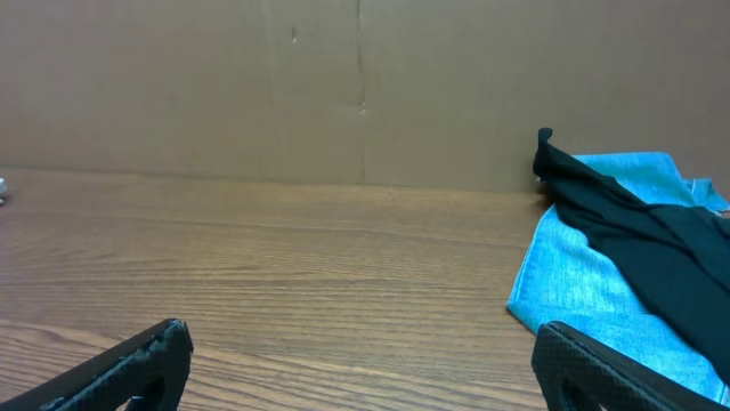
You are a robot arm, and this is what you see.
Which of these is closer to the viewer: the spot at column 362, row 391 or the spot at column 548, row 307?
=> the spot at column 362, row 391
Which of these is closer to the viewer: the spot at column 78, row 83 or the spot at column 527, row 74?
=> the spot at column 527, row 74
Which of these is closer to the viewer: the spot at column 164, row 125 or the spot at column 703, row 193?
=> the spot at column 703, row 193
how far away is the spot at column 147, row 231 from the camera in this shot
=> 51.8 centimetres
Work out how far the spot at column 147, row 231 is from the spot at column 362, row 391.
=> 39.5 centimetres
